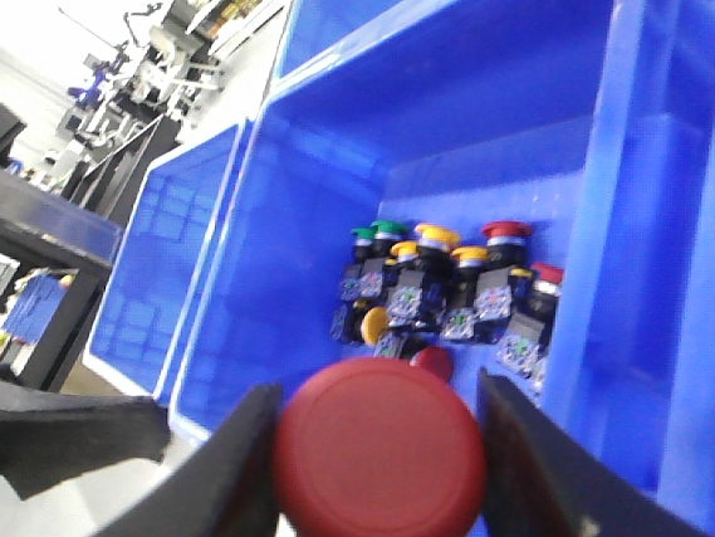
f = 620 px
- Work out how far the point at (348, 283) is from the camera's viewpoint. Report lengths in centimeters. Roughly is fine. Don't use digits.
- Sixty-two centimetres.
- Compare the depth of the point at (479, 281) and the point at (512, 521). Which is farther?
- The point at (479, 281).
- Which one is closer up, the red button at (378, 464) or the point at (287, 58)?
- The red button at (378, 464).
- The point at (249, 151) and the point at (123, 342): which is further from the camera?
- The point at (123, 342).
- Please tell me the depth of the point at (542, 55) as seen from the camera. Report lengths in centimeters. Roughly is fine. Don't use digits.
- Forty-one centimetres.
